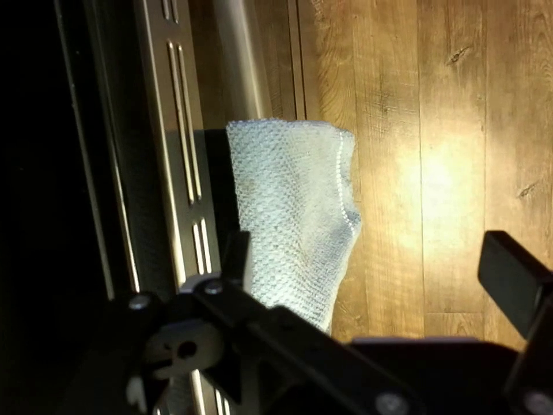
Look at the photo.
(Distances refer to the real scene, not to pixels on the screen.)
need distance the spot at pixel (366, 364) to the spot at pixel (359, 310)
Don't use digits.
One thousand one hundred seventy-one millimetres.

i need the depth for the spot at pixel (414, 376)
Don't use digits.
Eighty-six millimetres.

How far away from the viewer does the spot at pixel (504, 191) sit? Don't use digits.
One thousand thirty-five millimetres.

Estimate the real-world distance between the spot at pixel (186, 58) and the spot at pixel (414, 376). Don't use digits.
Two hundred sixty-five millimetres.

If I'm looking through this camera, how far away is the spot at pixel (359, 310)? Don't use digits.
One thousand one hundred ninety-seven millimetres.

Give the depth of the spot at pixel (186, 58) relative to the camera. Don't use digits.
Two hundred ninety-four millimetres.

